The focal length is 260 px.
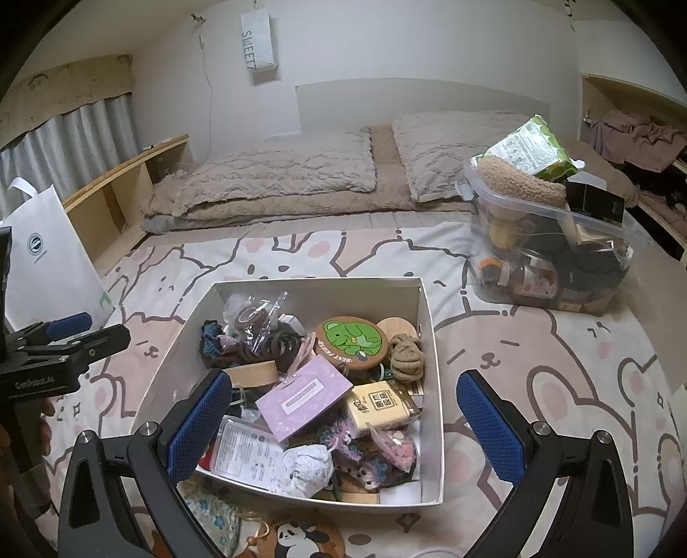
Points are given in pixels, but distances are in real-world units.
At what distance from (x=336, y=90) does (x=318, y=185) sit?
51.9 centimetres

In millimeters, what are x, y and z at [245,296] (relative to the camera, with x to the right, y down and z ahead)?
(-147, 2, 371)

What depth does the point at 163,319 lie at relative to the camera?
468mm

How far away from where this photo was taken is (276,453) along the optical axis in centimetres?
23.2

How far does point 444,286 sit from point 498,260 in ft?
0.372

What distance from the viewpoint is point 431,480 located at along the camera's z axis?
173 mm

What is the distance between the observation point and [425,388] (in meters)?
0.264

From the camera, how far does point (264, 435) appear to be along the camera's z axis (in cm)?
23.9

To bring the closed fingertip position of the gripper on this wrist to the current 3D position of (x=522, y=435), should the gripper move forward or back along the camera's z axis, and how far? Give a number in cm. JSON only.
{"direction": "back", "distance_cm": 6.9}

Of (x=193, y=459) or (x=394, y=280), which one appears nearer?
(x=193, y=459)

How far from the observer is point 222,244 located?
64.4 cm

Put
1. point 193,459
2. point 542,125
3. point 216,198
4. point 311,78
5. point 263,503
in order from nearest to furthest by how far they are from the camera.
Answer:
point 193,459
point 263,503
point 542,125
point 216,198
point 311,78

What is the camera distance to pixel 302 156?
760 mm

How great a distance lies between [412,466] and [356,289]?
0.225 metres

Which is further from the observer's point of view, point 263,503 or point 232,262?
point 232,262

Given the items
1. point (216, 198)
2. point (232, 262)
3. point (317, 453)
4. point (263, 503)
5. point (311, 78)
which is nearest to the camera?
point (317, 453)

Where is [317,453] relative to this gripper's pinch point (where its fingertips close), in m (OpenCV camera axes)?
(-0.023, 0.089, 0.053)

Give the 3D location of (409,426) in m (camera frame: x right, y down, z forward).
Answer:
(0.074, 0.152, 0.276)

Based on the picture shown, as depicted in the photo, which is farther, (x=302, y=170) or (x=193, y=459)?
(x=302, y=170)

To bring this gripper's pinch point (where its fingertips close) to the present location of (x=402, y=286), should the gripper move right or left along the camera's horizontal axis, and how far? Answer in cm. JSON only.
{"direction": "right", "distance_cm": 7.2}

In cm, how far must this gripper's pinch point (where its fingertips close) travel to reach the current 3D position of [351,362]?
17.1

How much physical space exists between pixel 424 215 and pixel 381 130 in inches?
17.47

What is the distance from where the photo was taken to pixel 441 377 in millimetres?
335

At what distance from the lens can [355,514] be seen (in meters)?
0.210

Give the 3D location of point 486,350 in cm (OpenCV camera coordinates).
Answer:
(21.2, 8.4, 35.6)

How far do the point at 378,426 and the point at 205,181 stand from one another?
0.822 m

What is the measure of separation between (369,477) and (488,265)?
0.380 m
